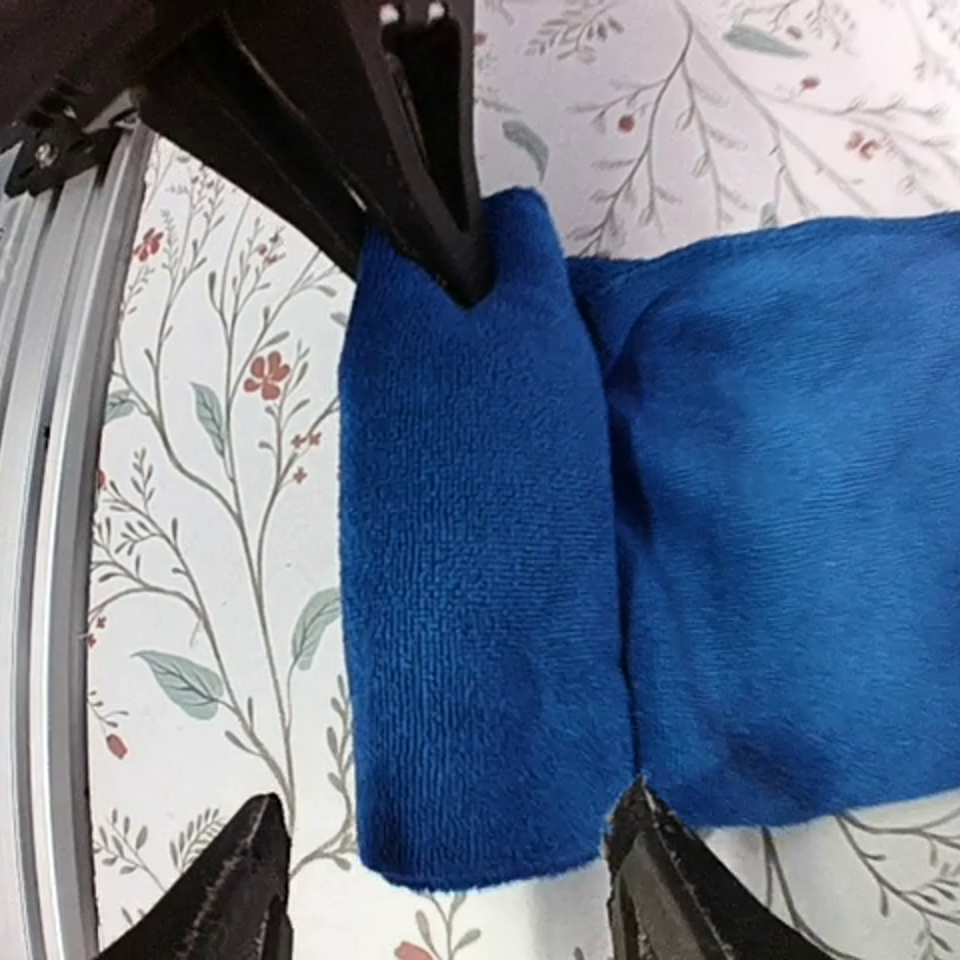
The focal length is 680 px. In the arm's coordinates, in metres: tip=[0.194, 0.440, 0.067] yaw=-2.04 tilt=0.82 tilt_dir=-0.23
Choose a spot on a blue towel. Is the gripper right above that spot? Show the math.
Blue towel: at (711, 519)
Spot straight below the gripper: (471, 811)
Gap right in the image ≈ 0.049 m
Gap up in the image ≈ 0.055 m
Image right, in the arm's axes = (cos(yaw), sin(yaw)) = (cos(-2.04), sin(-2.04)) = (-0.452, -0.892)
Image up, in the arm's axes = (-sin(yaw), cos(yaw)) = (0.892, -0.452)
Move = gap right * image right + gap up * image up = 0.049 * (-0.452, -0.892) + 0.055 * (0.892, -0.452) = (0.027, -0.069) m
Goal = tip + move = (0.194, 0.440) + (0.027, -0.069) = (0.221, 0.371) m
Length of the move = sqrt(0.027^2 + (-0.069)^2) = 0.074 m
Lined up (within 0.02 m)? 0.074 >= 0.02, so no
